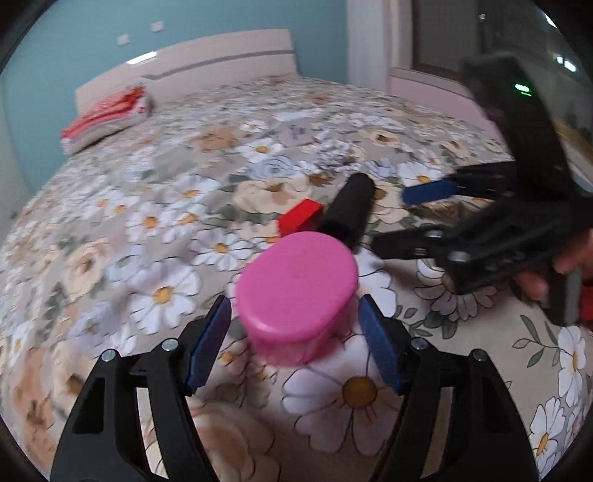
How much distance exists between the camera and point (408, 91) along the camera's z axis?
128.0 centimetres

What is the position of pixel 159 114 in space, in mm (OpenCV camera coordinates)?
(-773, -739, 978)

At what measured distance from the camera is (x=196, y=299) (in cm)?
14.5

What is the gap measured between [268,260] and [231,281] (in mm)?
62

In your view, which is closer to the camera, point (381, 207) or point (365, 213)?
point (365, 213)

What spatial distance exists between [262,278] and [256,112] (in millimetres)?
609

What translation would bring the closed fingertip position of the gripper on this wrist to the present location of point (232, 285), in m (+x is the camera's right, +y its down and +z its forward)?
(-0.043, -0.005, 0.023)

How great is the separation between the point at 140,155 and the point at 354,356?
59.4cm

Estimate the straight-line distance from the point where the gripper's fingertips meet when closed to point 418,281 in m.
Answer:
0.096

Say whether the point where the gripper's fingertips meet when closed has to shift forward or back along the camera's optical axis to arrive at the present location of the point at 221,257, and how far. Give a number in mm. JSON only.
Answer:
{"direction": "forward", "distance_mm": 41}

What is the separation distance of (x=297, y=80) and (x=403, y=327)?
1.598 meters

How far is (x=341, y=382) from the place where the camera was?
10.7 centimetres

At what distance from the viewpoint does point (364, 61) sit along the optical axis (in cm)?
136.2

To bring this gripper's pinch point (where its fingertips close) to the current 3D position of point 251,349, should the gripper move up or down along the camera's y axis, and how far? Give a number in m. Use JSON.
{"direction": "down", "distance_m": 0.029}

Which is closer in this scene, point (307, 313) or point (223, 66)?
point (307, 313)

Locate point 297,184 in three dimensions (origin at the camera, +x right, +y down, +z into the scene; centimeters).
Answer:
(0.4, -6.4, 24.2)

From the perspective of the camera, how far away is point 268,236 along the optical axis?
0.188 meters

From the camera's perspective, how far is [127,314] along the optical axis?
13.3 centimetres

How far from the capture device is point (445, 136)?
38.7 centimetres

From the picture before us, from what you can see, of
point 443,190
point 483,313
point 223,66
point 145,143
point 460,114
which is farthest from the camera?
point 223,66

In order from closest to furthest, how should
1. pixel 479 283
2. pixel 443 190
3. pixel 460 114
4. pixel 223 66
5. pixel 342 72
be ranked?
1. pixel 479 283
2. pixel 443 190
3. pixel 460 114
4. pixel 223 66
5. pixel 342 72

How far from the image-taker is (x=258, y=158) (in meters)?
0.306

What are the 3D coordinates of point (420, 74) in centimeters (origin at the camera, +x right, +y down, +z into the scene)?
(91.1, -121.7, 111.2)

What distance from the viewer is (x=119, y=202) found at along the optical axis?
25.9 centimetres

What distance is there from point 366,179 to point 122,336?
9.71 inches

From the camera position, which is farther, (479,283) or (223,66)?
(223,66)

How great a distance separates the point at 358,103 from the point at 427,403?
0.770 m
